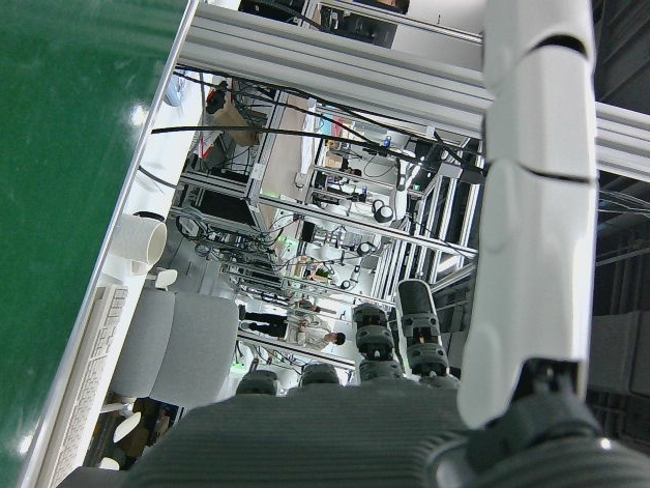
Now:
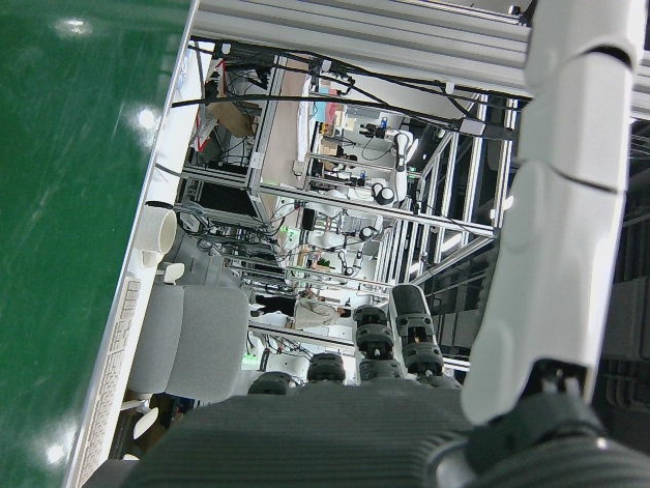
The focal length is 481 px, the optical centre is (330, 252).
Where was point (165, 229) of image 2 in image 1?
[154, 240]
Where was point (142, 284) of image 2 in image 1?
[129, 292]
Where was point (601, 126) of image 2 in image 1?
moved
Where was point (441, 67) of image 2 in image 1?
[422, 112]
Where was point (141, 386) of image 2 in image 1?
[125, 390]
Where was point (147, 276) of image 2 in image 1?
[135, 284]
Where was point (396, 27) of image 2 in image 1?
[381, 71]
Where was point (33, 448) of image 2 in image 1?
out of view
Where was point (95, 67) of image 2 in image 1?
[62, 121]
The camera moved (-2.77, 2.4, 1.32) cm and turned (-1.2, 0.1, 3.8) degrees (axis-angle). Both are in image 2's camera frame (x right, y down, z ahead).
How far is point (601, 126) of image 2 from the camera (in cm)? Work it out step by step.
In image 1: it moved, so can't triangulate
Depth ≈ 9.5 cm
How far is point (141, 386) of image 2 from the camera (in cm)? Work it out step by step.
In image 1: (125, 390)
Lens distortion: small
With the camera's turn undone = (125, 390) rotated by (1.2, -0.1, -3.8) degrees = (134, 392)
Parallax in x = 134 − 141 = -7 px, too small to triangulate
Depth ≈ 168.4 cm
